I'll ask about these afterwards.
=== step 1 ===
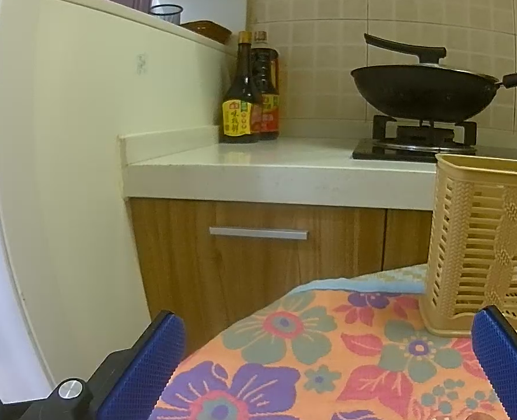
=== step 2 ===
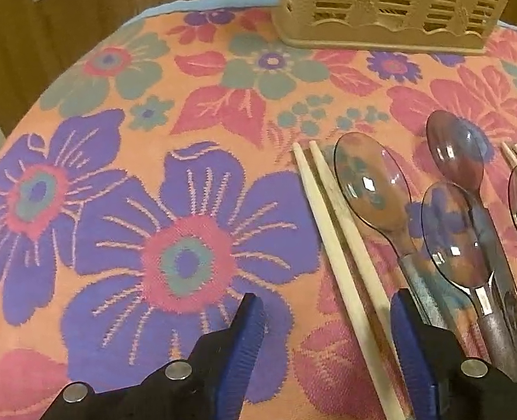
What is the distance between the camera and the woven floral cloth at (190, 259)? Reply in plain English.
The depth is 5.6 in.
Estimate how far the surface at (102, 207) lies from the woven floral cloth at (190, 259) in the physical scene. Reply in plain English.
Roughly 2.0 in.
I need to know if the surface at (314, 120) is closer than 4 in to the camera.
Nope.
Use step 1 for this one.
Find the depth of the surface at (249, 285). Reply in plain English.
Its depth is about 21.1 in.
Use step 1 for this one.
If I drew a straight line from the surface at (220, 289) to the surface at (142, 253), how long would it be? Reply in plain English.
It comes to 5.9 in.
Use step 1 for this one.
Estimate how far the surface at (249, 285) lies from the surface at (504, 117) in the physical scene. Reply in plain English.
They're about 34.0 in apart.
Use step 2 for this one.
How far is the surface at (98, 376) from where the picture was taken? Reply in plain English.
It's about 4.5 in away.
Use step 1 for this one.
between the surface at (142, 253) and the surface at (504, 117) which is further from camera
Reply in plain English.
Probably the surface at (504, 117).
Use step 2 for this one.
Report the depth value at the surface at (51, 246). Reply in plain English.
Looks like 5.7 in.
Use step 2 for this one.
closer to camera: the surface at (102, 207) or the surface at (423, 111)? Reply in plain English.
Closer: the surface at (102, 207)
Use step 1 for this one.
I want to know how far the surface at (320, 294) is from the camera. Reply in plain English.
Estimated at 13.5 in.
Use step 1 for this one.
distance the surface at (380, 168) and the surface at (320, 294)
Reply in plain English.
Best guess: 7.2 in.
